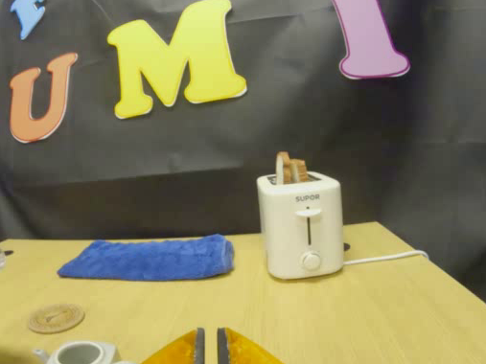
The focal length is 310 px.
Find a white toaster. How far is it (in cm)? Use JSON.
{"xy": [300, 206], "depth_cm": 43.8}
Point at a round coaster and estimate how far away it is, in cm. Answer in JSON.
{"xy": [57, 316], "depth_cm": 38.3}
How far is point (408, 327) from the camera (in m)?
0.273
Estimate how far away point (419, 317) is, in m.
0.284
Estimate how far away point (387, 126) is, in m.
0.569
